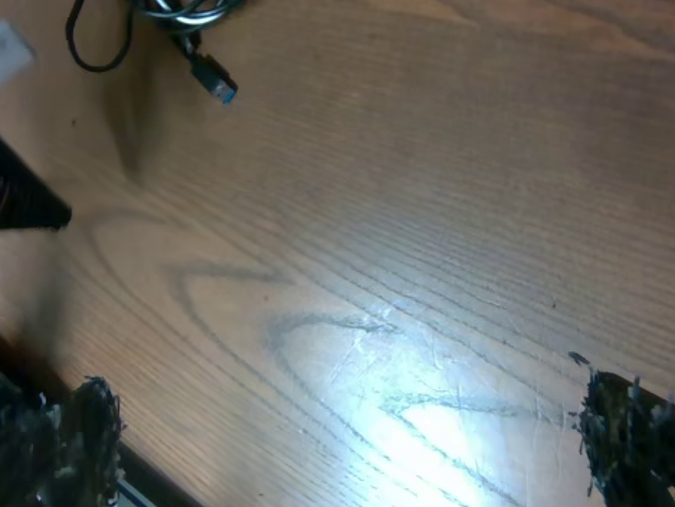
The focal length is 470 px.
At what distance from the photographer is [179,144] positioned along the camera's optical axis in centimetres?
35.3

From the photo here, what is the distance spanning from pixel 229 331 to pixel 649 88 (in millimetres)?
292

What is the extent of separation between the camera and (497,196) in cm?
25.4

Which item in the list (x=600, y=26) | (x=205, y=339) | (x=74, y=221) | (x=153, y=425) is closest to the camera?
(x=600, y=26)

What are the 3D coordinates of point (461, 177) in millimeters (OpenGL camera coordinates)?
(70, 43, -262)

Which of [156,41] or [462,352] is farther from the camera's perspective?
[156,41]

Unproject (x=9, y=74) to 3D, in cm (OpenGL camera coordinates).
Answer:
(-19.5, 10.7, -27.6)

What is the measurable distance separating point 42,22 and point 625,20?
458mm

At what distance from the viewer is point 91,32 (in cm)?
38.9

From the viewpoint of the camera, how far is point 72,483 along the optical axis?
0.275 ft

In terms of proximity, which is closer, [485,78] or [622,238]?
[622,238]

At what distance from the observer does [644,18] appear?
219 millimetres

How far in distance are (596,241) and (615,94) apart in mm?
73

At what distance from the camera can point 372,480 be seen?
29.6cm

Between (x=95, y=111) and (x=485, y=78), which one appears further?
(x=95, y=111)

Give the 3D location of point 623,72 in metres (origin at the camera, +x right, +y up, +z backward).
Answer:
(0.140, 0.088, -0.224)

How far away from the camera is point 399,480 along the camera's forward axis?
0.288 metres

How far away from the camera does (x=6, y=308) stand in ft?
1.538

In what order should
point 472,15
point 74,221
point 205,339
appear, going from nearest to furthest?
point 472,15 < point 205,339 < point 74,221

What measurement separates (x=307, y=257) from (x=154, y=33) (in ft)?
0.706

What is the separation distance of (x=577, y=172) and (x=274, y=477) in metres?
0.277

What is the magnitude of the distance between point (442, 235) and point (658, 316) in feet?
0.370

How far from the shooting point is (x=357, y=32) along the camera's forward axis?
28.5 cm
